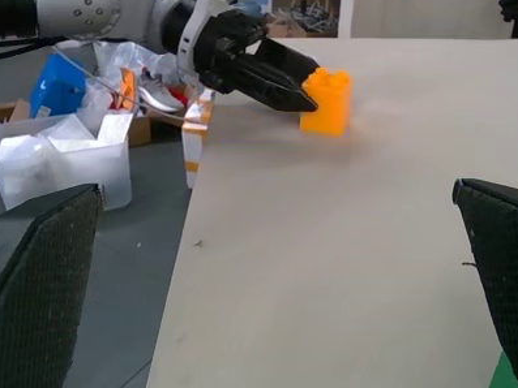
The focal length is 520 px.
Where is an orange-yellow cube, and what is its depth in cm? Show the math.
Position in the image: (328, 87)
Edges: (323, 135), (328, 71)
Span in pixels = √((328 − 323)² + (135 − 71)²) = 64 px
Real span ≈ 4.7 cm
Distance from the camera = focal length × real span / span in pixels = 520 × 4.7 / 64 = 38.2 cm
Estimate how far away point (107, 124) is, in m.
1.32
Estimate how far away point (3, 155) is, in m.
1.16
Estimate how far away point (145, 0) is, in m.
0.41
